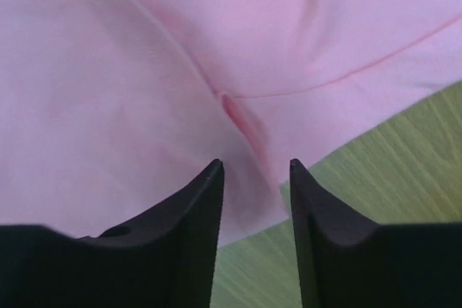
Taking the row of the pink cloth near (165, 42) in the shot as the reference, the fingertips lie below it.
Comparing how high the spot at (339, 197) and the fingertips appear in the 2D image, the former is lower.
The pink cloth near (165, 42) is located 7.3 centimetres from the end effector's fingertips.
